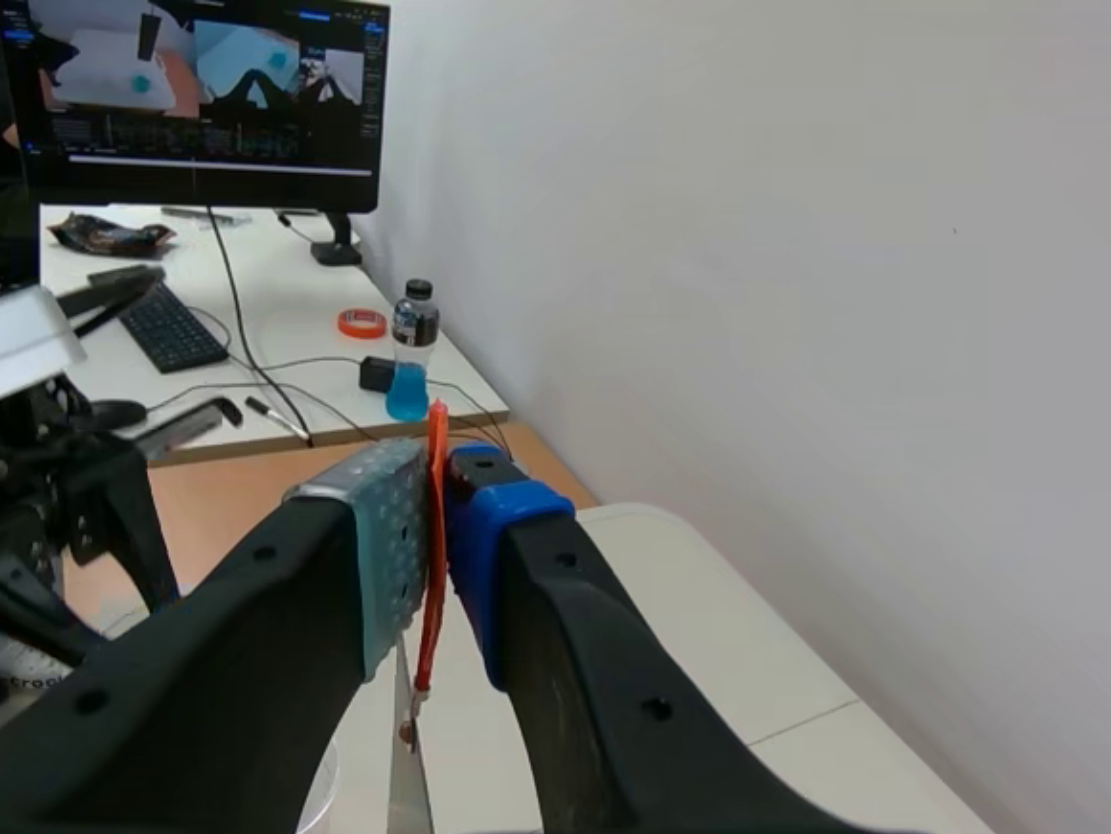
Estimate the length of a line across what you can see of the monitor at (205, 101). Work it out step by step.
Real size ~ 59.1 cm
Edges: (15, 95), (382, 107)
Size in the image = sqrt((382 - 15)**2 + (107 - 95)**2) = 367 px
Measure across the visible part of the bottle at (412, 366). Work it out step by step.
Real size ~ 22.4 cm
Edges: (409, 421), (419, 281)
Size in the image = sqrt((419 - 409)**2 + (421 - 281)**2) = 140 px
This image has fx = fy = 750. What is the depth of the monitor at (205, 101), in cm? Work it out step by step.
Distance from the camera = focal length * real size / size in the image = 750 * 59.1 / 367 = 120.8 cm
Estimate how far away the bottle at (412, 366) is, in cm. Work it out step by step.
Distance from the camera = focal length * real size / size in the image = 750 * 22.4 / 140 = 120.0 cm
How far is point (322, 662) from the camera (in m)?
0.095
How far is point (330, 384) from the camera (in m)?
1.236
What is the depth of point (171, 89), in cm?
123.7
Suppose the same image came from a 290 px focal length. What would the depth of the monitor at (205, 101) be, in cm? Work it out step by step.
Distance from the camera = focal length * real size / size in the image = 290 * 59.1 / 367 = 46.7 cm
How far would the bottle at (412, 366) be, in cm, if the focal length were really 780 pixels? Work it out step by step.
Distance from the camera = focal length * real size / size in the image = 780 * 22.4 / 140 = 124.8 cm
